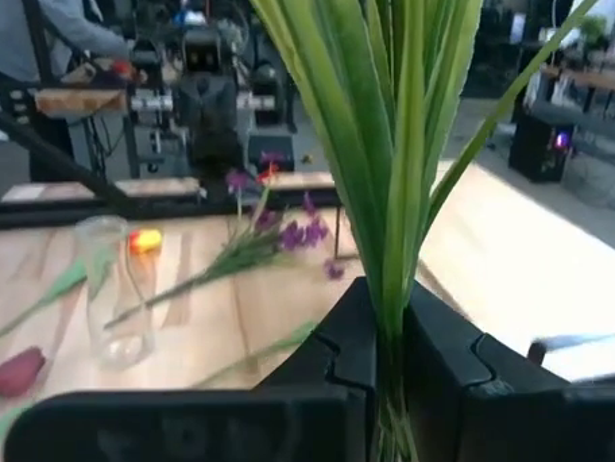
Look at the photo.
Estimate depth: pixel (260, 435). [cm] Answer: The camera is 3.6 cm from pixel (260, 435).
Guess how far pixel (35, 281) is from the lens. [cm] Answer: About 58.6 cm from the camera.
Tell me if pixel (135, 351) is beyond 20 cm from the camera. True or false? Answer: True
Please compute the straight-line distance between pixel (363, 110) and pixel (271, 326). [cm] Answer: Around 45.2 cm, point to point.
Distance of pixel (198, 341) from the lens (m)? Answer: Roughly 0.494 m.
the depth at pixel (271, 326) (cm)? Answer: About 51.7 cm.
